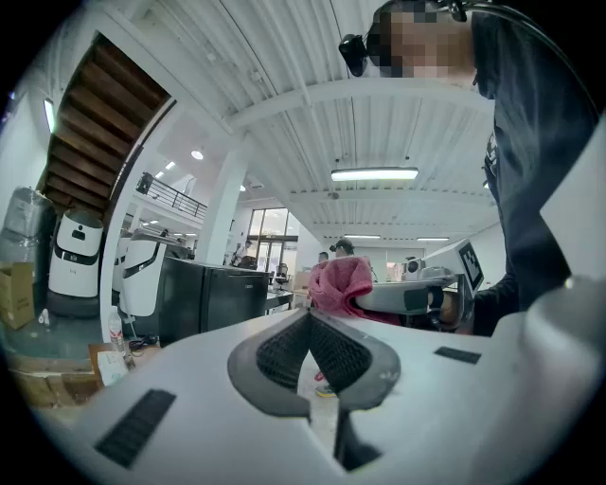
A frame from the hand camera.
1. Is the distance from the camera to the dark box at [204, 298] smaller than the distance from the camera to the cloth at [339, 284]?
nope
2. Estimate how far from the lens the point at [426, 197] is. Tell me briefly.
It's about 2.26m away.
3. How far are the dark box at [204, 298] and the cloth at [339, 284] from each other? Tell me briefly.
Around 0.51m.
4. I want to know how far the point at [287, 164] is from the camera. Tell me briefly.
Estimated at 2.25m.
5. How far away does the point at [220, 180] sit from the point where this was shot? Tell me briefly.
That's 1.52m.
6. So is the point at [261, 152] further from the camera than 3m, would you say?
nope
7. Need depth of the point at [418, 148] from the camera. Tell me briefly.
The depth is 1.45m.
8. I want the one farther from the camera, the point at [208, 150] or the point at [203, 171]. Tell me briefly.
The point at [203, 171], by depth.
